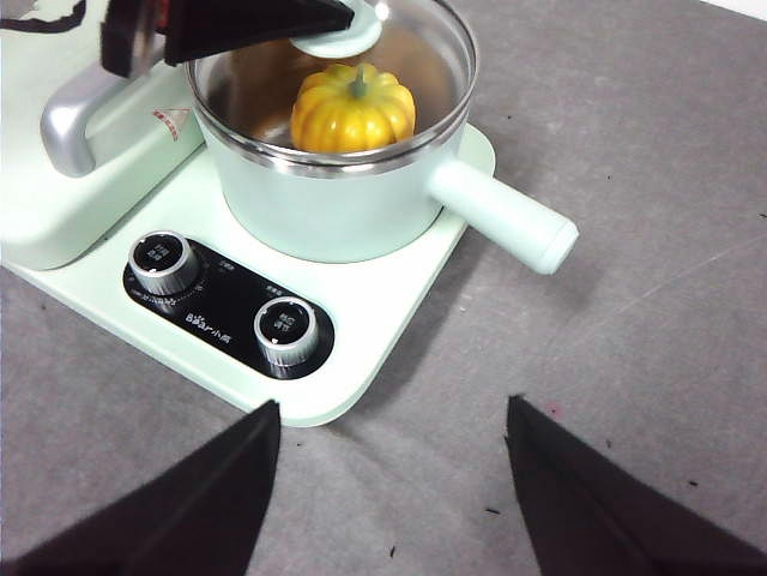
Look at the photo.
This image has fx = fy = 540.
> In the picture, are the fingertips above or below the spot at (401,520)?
Above
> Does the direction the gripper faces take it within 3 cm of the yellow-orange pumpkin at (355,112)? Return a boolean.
False
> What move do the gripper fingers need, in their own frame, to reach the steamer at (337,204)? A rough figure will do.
Left 3 cm, up 1 cm, forward 18 cm
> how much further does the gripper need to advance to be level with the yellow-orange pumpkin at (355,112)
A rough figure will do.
24 cm
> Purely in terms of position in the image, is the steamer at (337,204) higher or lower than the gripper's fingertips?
Higher
